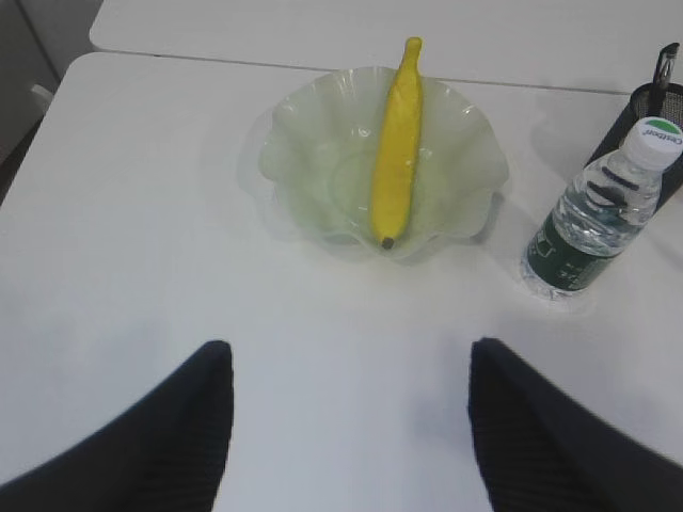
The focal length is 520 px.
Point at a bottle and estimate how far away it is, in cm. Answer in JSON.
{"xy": [608, 203], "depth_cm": 35.7}
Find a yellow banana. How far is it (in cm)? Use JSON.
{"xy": [399, 139], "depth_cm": 48.8}
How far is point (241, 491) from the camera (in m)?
0.36
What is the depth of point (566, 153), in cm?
55.4
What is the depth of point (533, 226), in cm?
49.9
